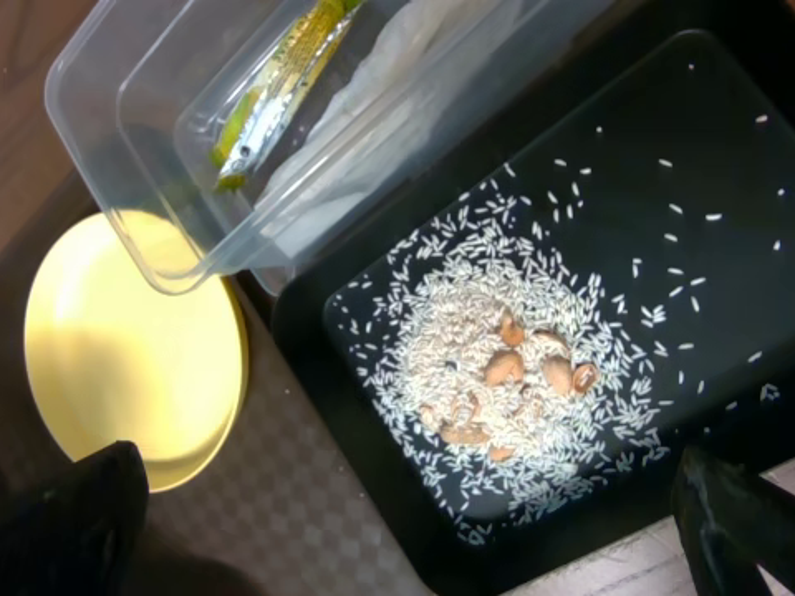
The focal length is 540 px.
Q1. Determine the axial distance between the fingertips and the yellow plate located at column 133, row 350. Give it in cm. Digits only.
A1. 25

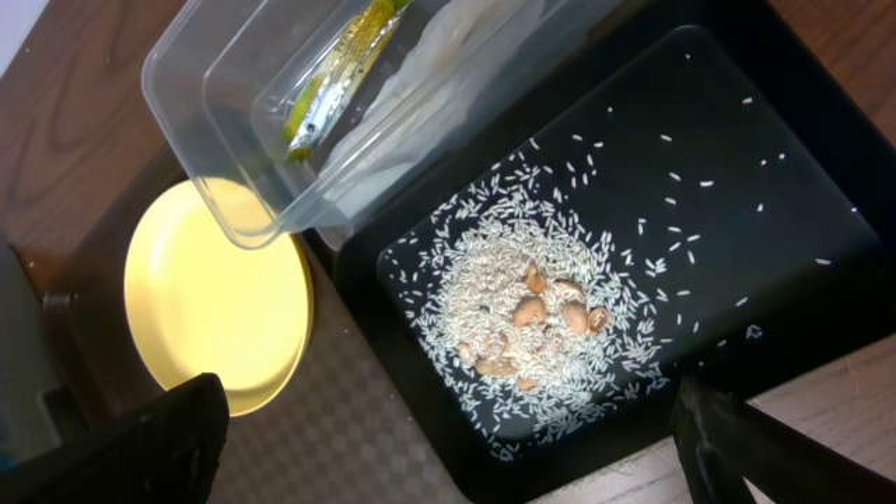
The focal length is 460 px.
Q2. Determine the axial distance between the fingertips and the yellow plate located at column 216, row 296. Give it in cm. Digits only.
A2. 25

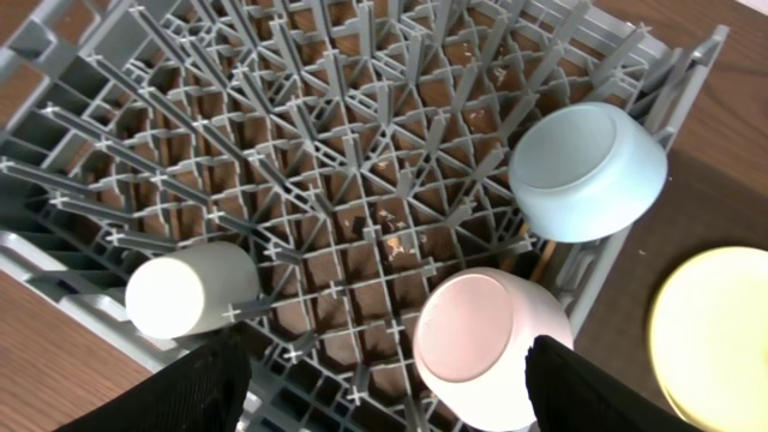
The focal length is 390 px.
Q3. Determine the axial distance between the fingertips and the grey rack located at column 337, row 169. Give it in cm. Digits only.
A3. 29

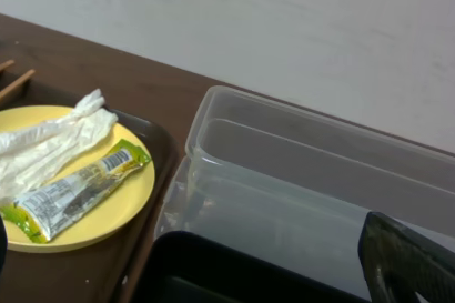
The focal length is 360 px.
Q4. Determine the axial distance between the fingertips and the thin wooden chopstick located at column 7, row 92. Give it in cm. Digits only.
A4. 31

